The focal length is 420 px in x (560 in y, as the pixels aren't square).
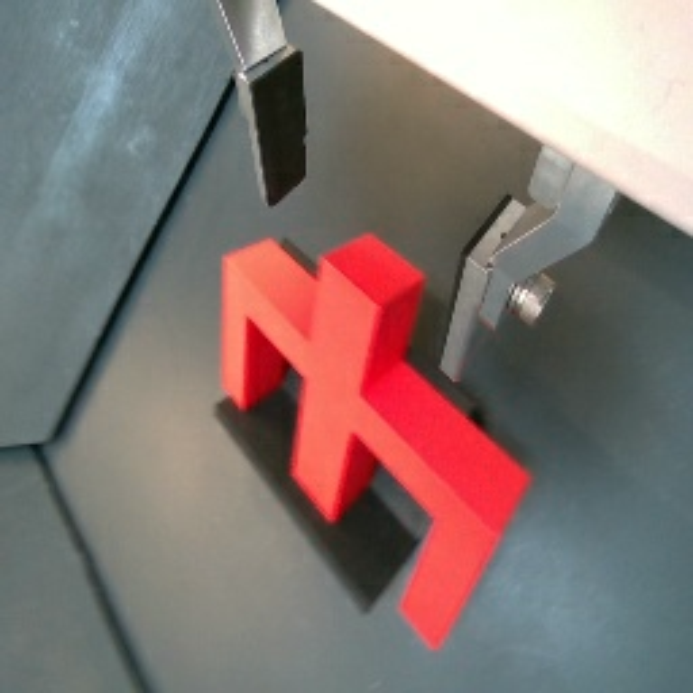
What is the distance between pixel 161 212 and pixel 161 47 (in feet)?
0.301

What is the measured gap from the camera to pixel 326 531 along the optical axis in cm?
20.8

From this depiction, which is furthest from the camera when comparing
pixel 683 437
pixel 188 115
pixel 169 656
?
pixel 188 115

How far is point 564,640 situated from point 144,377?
0.974 ft

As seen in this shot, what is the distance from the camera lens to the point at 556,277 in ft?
0.710

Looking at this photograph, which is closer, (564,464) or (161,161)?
(564,464)

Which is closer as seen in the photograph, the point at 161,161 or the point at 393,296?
the point at 393,296

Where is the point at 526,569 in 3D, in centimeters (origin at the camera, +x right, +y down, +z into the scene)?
(8.9, 8.0, 20.0)

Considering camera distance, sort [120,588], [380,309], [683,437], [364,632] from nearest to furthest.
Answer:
[380,309] → [683,437] → [364,632] → [120,588]

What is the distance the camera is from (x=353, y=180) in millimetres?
276

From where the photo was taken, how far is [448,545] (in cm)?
15.9

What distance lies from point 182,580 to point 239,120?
10.05 inches

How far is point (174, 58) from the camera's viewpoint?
0.318 m

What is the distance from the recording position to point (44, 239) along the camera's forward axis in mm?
320

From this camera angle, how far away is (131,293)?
34.5 centimetres

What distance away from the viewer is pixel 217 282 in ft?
1.016

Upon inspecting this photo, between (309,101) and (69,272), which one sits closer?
(309,101)

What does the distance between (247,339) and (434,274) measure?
0.109 metres

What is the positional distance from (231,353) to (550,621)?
18.7 centimetres

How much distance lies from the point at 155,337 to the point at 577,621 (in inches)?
11.88

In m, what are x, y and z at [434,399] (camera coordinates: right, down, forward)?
(0.040, 0.017, 0.178)

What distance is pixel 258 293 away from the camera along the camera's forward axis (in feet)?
0.661

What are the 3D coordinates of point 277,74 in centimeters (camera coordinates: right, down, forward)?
(-2.0, -6.7, 13.9)
